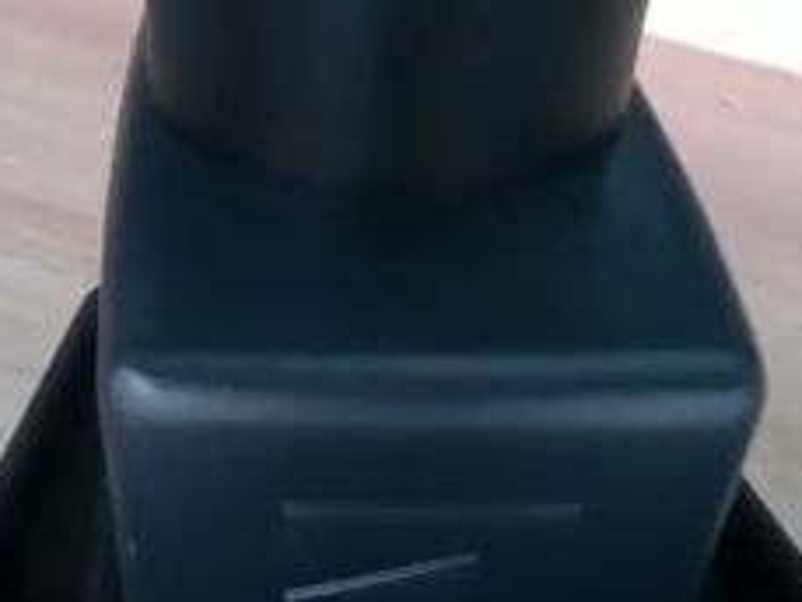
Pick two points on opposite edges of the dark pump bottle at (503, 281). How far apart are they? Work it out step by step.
Real span ~ 3.5 cm
Endpoints: (106, 281), (730, 281)
Apparent span = 730 - 106 = 624 px
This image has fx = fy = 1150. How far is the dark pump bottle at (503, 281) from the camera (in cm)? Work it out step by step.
Distance = focal length * real span / apparent span = 1150 * 3.5 / 624 = 6.5 cm
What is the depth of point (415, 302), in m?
0.062
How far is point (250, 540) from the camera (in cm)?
6.4
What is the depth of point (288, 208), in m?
0.067
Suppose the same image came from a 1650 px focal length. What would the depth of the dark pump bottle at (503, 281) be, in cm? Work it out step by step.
Distance = focal length * real span / apparent span = 1650 * 3.5 / 624 = 9.3 cm
